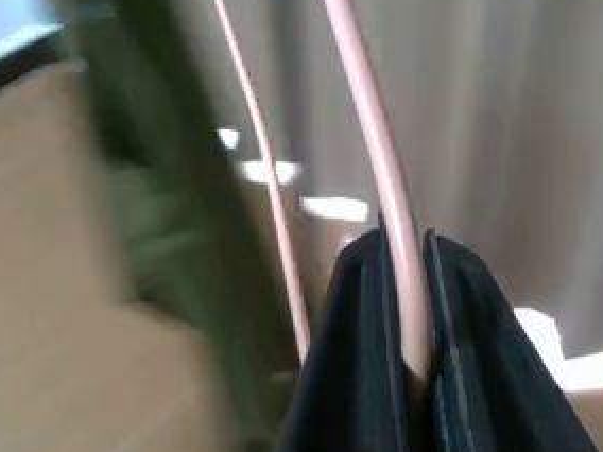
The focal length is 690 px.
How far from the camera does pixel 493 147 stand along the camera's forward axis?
0.985 meters

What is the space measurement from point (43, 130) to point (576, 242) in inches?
50.86

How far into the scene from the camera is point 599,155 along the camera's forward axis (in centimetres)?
87.1

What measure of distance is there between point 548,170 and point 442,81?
0.624 feet

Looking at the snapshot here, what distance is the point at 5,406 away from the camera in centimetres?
129.6

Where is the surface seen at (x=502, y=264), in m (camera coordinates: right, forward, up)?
(0.341, 1.149, -0.065)

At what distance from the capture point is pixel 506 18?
2.735 ft

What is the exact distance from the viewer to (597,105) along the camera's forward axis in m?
0.824

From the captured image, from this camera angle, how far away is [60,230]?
154.2 centimetres

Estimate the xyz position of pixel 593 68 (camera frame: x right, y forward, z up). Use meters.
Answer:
(0.338, 0.791, 0.182)

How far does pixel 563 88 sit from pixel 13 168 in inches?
51.29

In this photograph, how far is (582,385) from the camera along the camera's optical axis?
112.1 cm

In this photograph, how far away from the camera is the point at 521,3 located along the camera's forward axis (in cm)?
80.0

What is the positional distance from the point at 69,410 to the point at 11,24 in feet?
3.761

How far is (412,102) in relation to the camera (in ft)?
3.366

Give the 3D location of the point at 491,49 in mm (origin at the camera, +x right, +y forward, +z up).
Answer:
(241, 877, 222)
